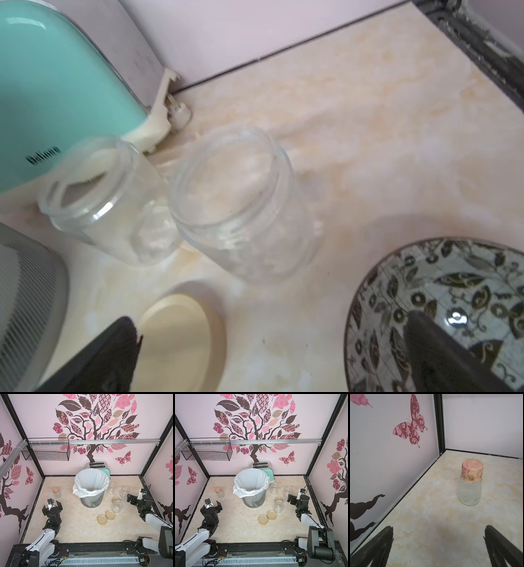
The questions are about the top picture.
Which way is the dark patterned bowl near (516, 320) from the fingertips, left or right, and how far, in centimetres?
14.1 cm to the right, approximately.

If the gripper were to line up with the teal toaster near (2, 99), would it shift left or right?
That's left.

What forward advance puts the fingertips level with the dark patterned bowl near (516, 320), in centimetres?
It's 4.5 cm.

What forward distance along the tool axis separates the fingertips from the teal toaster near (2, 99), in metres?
0.231 m.

